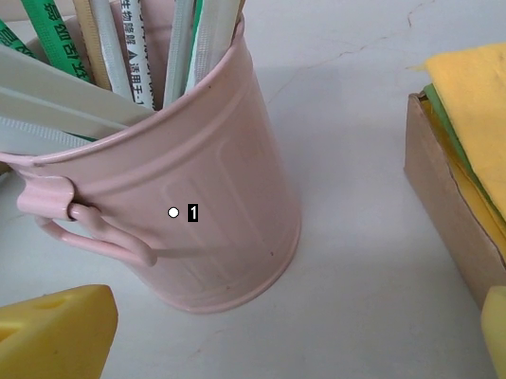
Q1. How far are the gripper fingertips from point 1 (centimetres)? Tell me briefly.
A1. The gap between the jaw tips and point 1 is about 5.3 cm.

